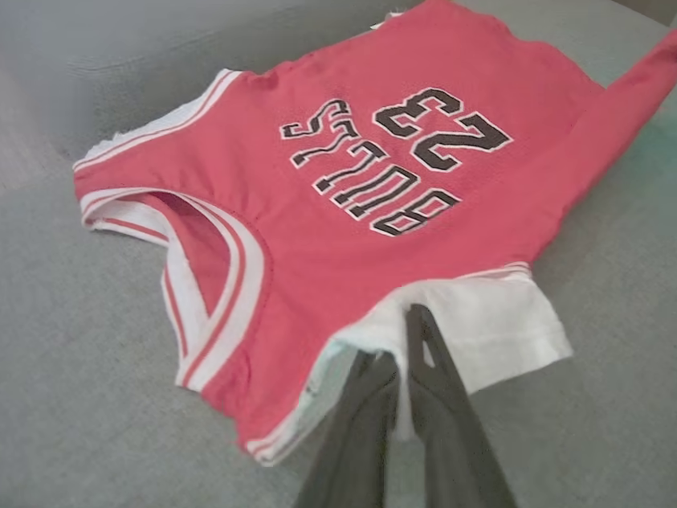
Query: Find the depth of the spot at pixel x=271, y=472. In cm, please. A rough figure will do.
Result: Looks like 19 cm.
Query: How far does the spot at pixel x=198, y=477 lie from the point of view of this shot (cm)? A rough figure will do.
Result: I'd estimate 19 cm.
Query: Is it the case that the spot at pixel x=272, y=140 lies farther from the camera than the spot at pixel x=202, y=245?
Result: Yes.
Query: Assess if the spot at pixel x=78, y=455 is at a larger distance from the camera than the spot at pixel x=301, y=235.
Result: No.
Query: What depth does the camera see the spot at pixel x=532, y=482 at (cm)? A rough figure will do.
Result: Roughly 18 cm from the viewpoint.
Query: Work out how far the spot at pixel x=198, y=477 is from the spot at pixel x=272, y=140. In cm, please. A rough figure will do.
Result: About 24 cm, straight-line.
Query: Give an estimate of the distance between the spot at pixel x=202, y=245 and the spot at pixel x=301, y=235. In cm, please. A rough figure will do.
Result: Approximately 6 cm.
